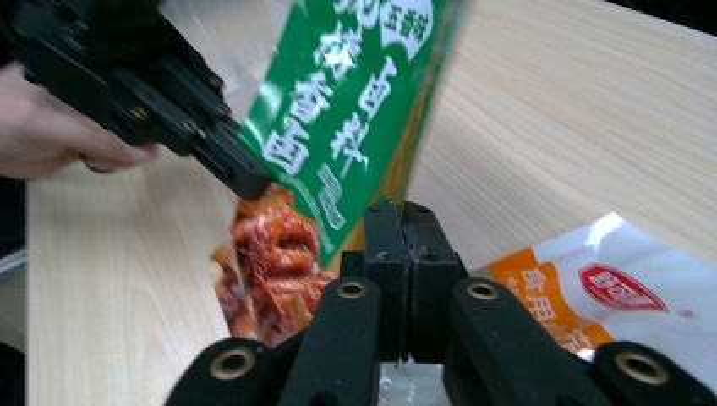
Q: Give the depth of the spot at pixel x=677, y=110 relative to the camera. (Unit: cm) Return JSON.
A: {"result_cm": 28.8}
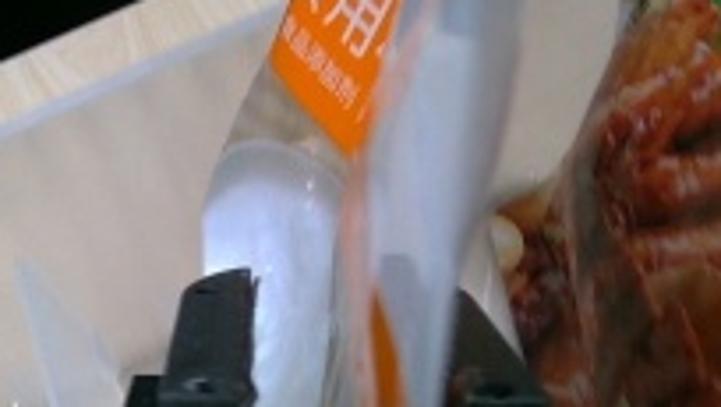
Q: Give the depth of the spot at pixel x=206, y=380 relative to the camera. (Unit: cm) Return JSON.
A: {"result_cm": 7.6}
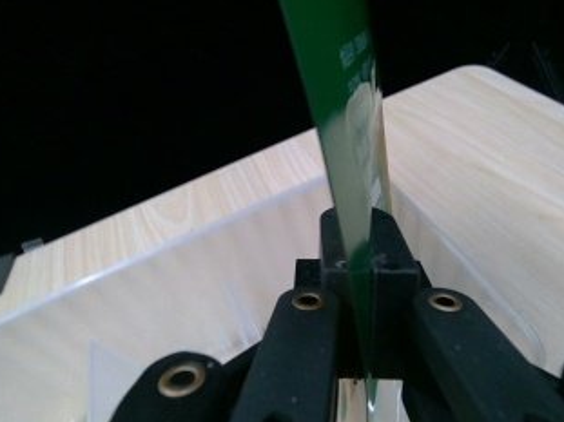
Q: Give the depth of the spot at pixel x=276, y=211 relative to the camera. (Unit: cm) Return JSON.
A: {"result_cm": 21.0}
